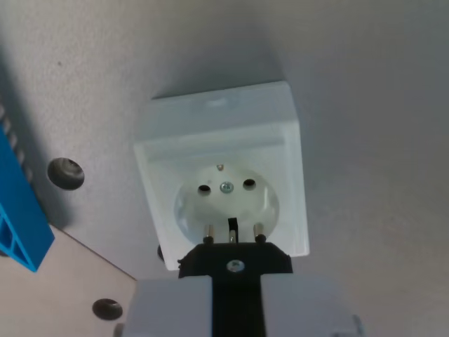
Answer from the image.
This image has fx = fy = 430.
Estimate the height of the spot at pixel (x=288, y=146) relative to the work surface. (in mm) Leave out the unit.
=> 48
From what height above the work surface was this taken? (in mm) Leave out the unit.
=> 187
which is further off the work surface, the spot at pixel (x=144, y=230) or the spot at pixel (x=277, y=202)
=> spot at pixel (x=277, y=202)
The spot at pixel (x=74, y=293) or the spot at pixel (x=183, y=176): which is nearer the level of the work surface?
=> spot at pixel (x=74, y=293)
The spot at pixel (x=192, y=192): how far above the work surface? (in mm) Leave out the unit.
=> 37
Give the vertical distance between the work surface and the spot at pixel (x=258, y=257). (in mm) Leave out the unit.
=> 93
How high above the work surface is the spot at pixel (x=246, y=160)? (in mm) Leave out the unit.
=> 50
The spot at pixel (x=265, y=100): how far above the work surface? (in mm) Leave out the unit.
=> 22
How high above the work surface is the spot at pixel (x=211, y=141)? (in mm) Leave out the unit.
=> 47
